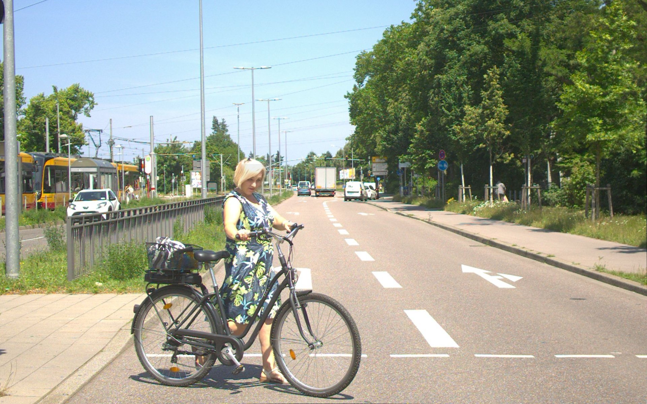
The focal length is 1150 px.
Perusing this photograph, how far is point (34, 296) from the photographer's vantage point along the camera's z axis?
568 inches

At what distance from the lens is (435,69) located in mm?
78318

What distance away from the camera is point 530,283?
1743cm

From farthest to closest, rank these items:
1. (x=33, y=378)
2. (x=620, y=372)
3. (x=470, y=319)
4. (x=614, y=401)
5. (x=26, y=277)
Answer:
(x=26, y=277) → (x=470, y=319) → (x=620, y=372) → (x=33, y=378) → (x=614, y=401)

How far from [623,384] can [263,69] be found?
6350 centimetres

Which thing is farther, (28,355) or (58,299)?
(58,299)

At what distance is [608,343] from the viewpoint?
35.6 feet

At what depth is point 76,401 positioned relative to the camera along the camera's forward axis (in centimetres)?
790

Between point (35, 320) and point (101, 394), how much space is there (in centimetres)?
378

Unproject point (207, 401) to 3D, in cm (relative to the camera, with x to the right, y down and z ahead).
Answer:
(-79, 140, 802)

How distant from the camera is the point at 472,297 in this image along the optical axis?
15261mm

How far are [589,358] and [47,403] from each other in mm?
4768

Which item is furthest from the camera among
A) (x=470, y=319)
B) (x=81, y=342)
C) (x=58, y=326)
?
(x=470, y=319)

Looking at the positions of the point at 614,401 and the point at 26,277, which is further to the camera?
the point at 26,277

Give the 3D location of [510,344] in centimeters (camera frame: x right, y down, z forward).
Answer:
(177, 136, 1082)

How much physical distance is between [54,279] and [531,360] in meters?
7.79

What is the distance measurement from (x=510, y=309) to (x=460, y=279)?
427 cm

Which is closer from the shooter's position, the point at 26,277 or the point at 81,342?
the point at 81,342

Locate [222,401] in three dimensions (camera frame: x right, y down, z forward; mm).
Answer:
(-694, 1420, 8084)

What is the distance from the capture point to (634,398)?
8137mm

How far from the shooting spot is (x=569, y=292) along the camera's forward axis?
1614 cm

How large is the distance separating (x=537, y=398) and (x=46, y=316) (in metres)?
5.99

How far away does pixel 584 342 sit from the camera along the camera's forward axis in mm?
10948
